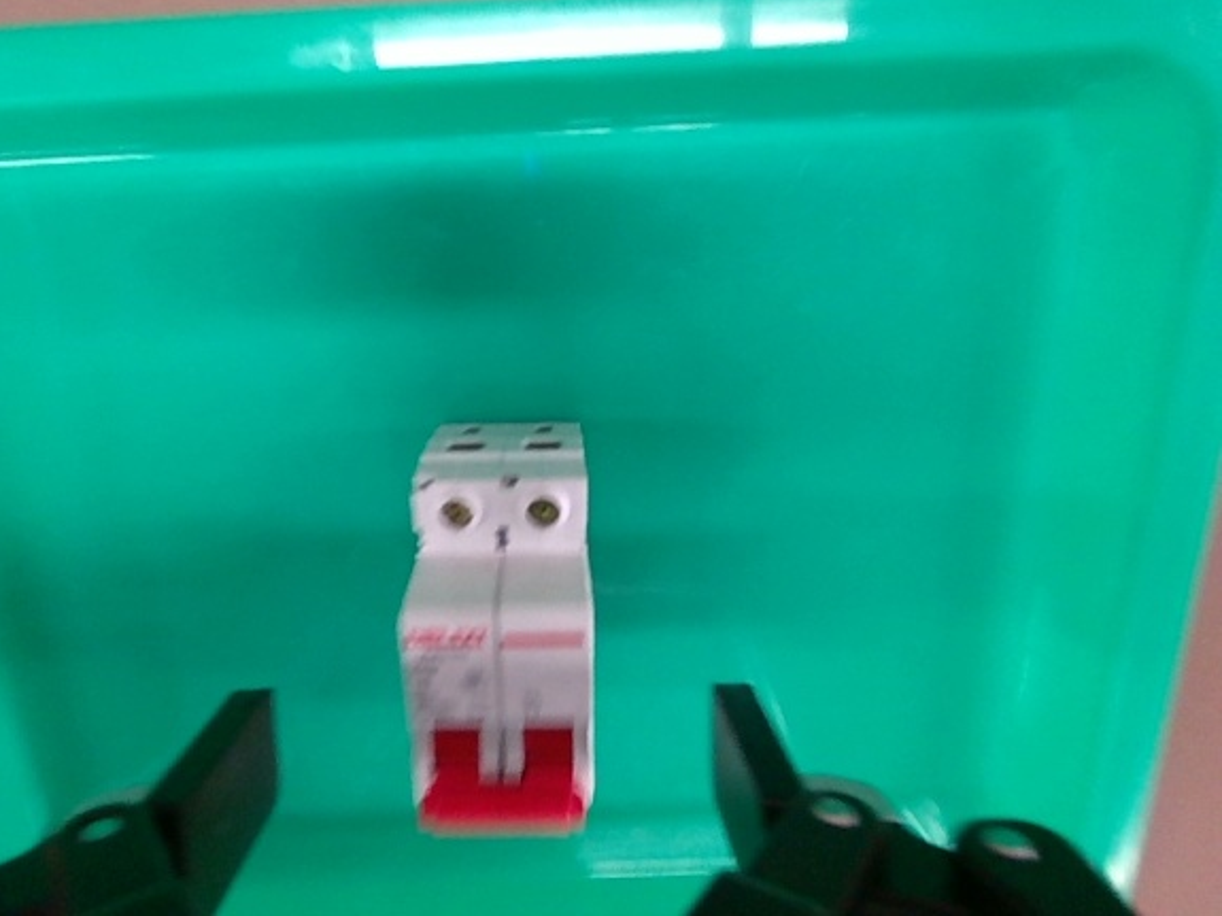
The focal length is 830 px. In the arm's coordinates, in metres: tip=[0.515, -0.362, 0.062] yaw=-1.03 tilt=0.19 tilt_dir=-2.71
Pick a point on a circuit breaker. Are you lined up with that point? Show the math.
Circuit breaker: at (502, 630)
Going straight down, the gripper lands at: (492, 708)
Gap right in the picture ≈ 0.002 m
Gap up in the picture ≈ 0.020 m
Picture right, in the arm's axes = (cos(yaw), sin(yaw)) = (cos(-1.03), sin(-1.03)) = (0.515, -0.857)
Picture up, in the arm's axes = (-sin(yaw), cos(yaw)) = (0.857, 0.515)
Move = gap right * picture right + gap up * picture up = 0.002 * (0.515, -0.857) + 0.020 * (0.857, 0.515) = (0.018, 0.009) m
Target = tip + move = (0.515, -0.362) + (0.018, 0.009) = (0.533, -0.353) m
Length of the move = sqrt(0.018^2 + 0.009^2) = 0.02012 m
Lined up (within 0.02 m)? 0.02012 >= 0.02, so no
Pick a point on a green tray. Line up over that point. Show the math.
Green tray: at (925, 321)
Going straight down, the gripper lands at: (492, 708)
Gap right in the picture ≈ 0.105 m
Gap up in the picture ≈ 0.064 m
Picture right, in the arm's axes = (cos(yaw), sin(yaw)) = (cos(-1.03), sin(-1.03)) = (0.515, -0.857)
Picture up, in the arm's axes = (-sin(yaw), cos(yaw)) = (0.857, 0.515)
Move = gap right * picture right + gap up * picture up = 0.105 * (0.515, -0.857) + 0.064 * (0.857, 0.515) = (0.109, -0.057) m
Target = tip + move = (0.515, -0.362) + (0.109, -0.057) = (0.624, -0.419) m
Length of the move = sqrt(0.109^2 + (-0.057)^2) = 0.123 m
Lined up before the move (within 0.02 m)? 0.123 >= 0.02, so no
